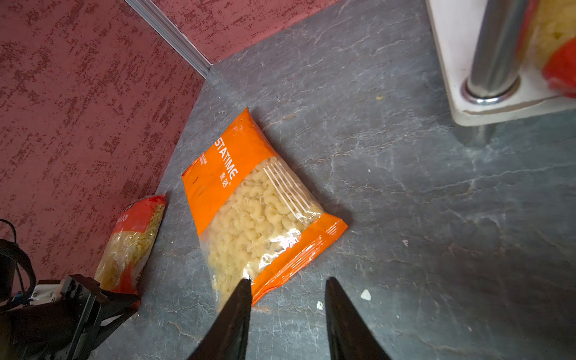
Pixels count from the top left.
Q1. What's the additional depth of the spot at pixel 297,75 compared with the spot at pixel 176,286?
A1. My estimate is 5.1 centimeters.

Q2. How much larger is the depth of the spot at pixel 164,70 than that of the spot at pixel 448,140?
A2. Just about 38.1 centimeters.

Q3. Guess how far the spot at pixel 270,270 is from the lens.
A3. It's roughly 22.4 centimeters from the lens.

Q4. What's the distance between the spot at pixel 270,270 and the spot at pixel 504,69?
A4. It comes to 23.9 centimeters.

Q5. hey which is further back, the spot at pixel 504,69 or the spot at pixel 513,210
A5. That would be the spot at pixel 513,210.

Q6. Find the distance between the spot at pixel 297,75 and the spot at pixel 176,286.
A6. Straight line: 40.4 centimeters.

